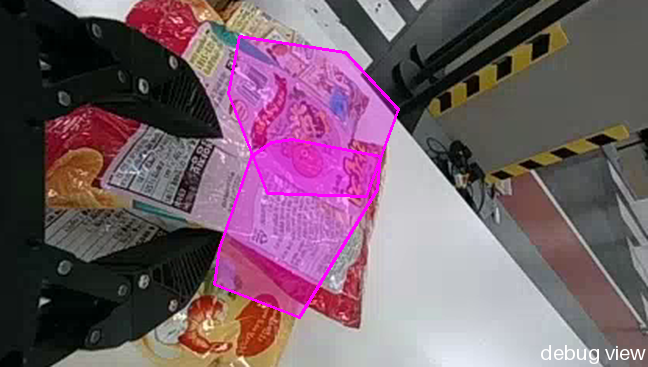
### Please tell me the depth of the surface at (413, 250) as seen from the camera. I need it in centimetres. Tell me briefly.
46 cm, roughly.

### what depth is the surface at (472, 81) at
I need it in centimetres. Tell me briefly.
198 cm, roughly.

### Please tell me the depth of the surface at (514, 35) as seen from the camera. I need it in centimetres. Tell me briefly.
Around 107 cm.

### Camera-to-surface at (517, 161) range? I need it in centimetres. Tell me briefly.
Approximately 212 cm.

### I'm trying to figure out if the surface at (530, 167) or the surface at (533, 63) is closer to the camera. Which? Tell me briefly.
Should be the surface at (533, 63).

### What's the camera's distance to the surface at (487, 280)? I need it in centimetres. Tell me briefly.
Roughly 55 cm from the viewpoint.

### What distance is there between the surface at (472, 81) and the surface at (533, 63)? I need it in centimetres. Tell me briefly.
Looks like 32 cm.

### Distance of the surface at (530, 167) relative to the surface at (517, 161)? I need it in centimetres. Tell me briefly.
Estimated: 8 cm.

